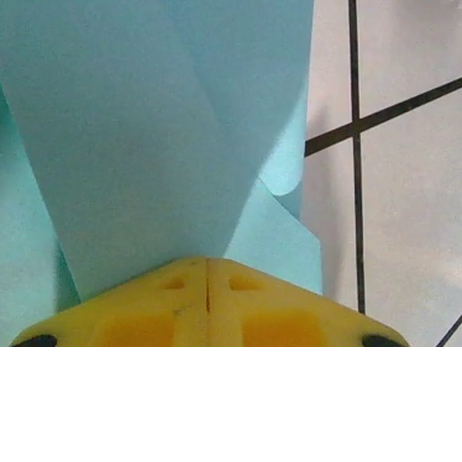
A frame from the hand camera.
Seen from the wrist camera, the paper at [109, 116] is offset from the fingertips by 15 millimetres to the left.
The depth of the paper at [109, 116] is 77 millimetres.
